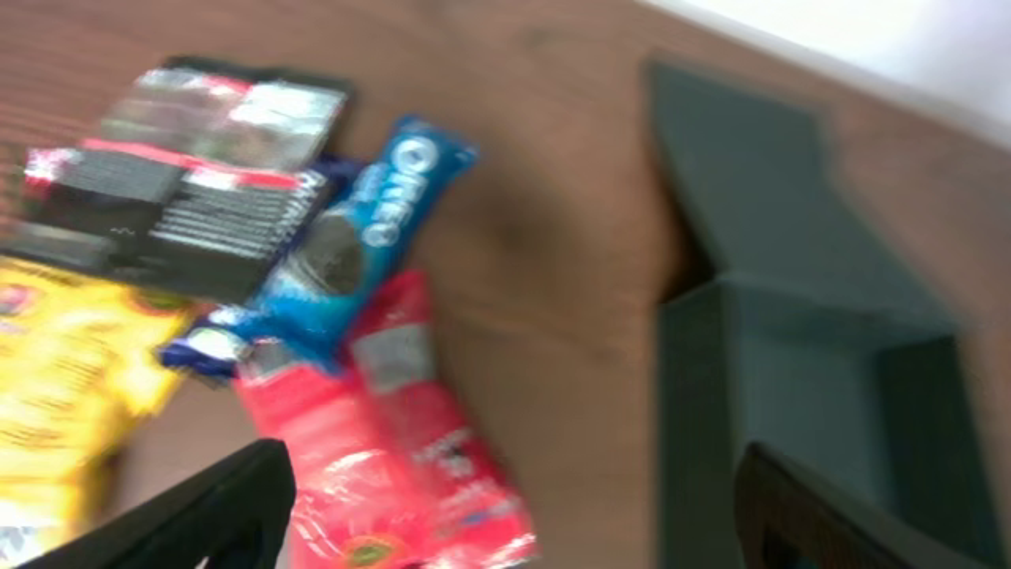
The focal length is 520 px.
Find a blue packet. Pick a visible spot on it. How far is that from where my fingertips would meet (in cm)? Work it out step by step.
Where the fingertips would meet: at (504, 467), depth ≈ 9.5 cm
Blue packet: at (324, 282), depth ≈ 23.6 cm
Ahead = object depth - fingertip depth = 23.6 - 9.5 = 14.1 cm
Right of the fingertips ≈ -8.4 cm
Down from the fingertips ≈ -3.5 cm
Total distance = √(ahead² + right² + down²) = √(14.1² + (-8.4)² + (-3.5)²) = 16.8 cm
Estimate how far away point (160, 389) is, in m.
0.246
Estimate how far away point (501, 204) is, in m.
0.359
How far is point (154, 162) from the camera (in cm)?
25.9
